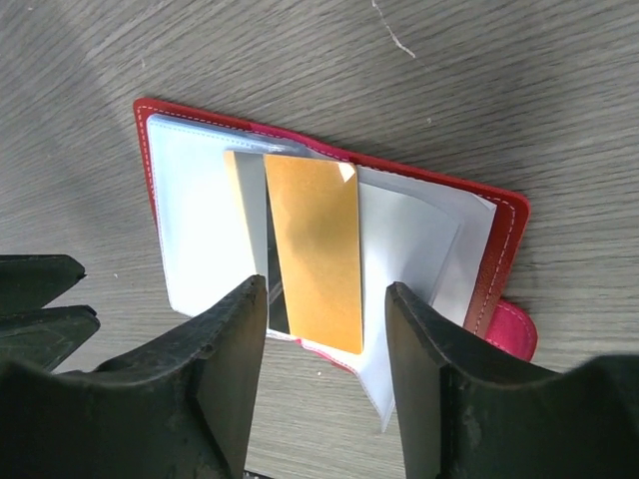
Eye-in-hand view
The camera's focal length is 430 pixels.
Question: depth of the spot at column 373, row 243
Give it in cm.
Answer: around 15.2 cm

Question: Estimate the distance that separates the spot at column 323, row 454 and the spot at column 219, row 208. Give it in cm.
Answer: around 16.7 cm

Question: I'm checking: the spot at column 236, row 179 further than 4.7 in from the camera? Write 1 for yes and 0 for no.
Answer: 1

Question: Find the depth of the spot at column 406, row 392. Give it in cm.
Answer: around 10.6 cm

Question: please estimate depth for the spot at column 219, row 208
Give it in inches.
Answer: around 7.1 in

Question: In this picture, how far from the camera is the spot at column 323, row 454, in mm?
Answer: around 256 mm

